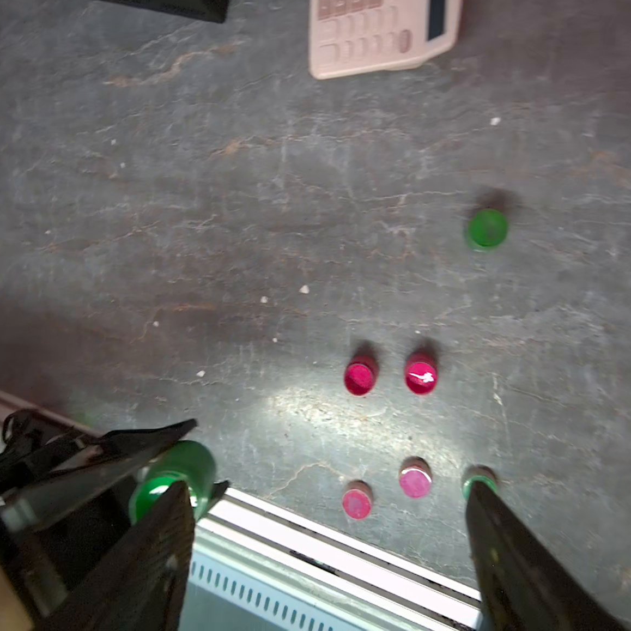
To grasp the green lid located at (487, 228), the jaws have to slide right.
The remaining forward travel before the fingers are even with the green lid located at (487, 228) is 9.9 inches.
